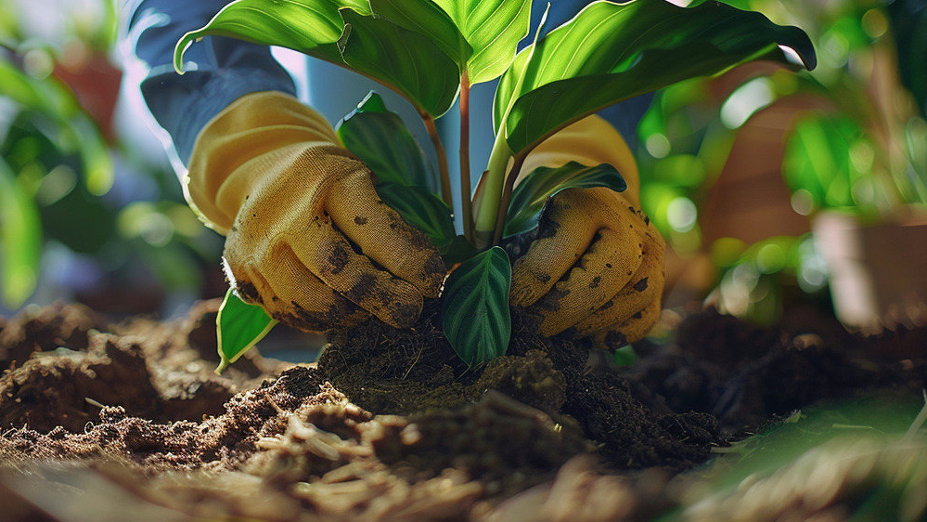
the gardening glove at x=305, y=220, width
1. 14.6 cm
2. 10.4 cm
2. 10.4 cm
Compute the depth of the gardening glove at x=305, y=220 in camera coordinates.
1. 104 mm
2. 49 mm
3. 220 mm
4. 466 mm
4. 466 mm
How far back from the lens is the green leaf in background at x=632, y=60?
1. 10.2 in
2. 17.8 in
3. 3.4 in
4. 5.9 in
2. 17.8 in
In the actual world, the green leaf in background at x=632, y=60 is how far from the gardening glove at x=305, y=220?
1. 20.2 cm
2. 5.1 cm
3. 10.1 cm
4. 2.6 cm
1. 20.2 cm
